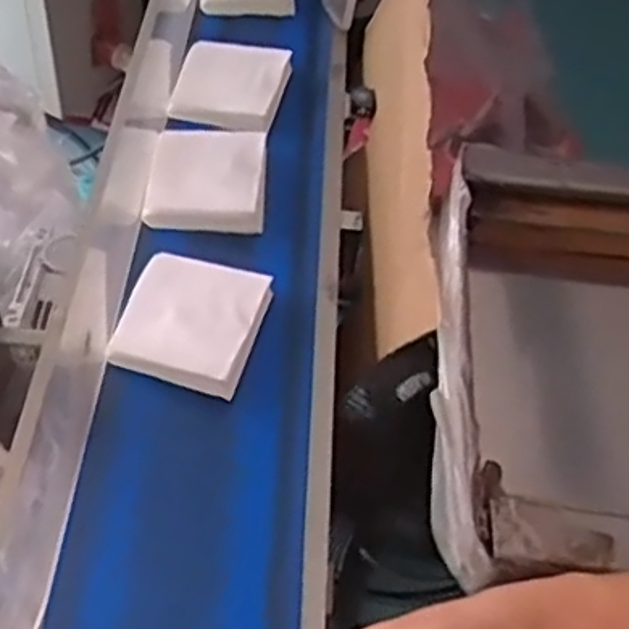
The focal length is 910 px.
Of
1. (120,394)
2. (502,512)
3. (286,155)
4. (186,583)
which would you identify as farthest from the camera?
(286,155)

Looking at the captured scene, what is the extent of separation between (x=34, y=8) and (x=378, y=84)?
1.24m

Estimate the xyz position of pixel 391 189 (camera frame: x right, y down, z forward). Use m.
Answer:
(0.059, -0.100, 0.729)

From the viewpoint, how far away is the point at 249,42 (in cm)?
85.1

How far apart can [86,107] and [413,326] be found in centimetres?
162.9

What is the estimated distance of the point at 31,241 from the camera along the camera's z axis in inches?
31.31

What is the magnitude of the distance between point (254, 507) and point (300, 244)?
0.22 meters

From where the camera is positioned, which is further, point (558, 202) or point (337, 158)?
point (337, 158)

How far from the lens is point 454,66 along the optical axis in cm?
170.0

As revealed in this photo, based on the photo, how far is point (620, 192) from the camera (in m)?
0.66

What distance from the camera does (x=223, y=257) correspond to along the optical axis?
68.7 cm

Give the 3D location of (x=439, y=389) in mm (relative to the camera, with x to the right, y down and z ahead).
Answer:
(73, 44, 561)

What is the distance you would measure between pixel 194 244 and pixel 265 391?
0.14 metres

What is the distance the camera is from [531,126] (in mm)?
1929

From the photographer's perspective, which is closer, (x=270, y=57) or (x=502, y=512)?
(x=502, y=512)

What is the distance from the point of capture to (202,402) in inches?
24.13

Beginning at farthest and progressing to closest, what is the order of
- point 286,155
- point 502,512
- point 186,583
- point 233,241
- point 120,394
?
point 286,155
point 233,241
point 120,394
point 186,583
point 502,512

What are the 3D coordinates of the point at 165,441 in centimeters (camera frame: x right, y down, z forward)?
(-10.0, 8.4, 60.3)

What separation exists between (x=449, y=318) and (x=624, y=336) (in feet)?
1.55

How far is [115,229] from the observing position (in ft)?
2.29

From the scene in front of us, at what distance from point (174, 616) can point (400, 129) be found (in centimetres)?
41.0

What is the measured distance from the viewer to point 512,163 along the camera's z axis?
654 mm

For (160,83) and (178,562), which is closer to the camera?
(178,562)
